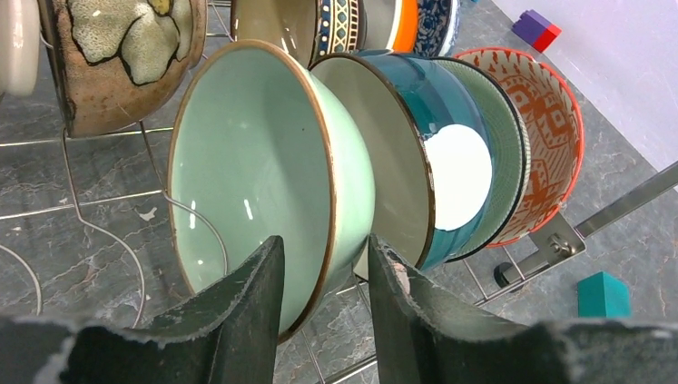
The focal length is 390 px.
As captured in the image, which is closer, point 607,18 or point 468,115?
point 468,115

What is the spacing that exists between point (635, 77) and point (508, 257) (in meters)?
0.408

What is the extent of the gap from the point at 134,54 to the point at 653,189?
27.0 cm

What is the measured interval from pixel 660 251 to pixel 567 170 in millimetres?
317

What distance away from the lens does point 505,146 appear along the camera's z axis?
0.584ft

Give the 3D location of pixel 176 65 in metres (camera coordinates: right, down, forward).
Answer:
(-0.075, -0.058, 0.179)

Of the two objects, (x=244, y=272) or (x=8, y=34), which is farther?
(x=8, y=34)

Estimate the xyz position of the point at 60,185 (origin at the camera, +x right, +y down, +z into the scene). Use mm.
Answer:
(-165, -4, 227)

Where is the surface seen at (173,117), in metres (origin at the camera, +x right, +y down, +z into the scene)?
(-0.121, -0.054, 0.284)

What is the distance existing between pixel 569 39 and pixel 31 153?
69.2 centimetres

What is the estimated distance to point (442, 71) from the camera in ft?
0.544

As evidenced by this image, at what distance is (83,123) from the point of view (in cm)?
16.6

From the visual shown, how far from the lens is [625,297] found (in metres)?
0.314

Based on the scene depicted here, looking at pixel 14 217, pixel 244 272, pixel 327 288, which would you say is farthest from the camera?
pixel 14 217

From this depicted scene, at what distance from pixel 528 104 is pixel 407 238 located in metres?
0.115

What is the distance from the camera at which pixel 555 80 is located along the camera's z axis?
0.668 feet

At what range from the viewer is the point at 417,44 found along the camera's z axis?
0.252m

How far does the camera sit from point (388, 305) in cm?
9.3

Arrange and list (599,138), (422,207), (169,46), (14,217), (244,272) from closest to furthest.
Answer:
1. (244,272)
2. (422,207)
3. (169,46)
4. (14,217)
5. (599,138)

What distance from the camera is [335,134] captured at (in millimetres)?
122

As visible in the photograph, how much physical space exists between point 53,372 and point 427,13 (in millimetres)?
262

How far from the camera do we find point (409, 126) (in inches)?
5.61
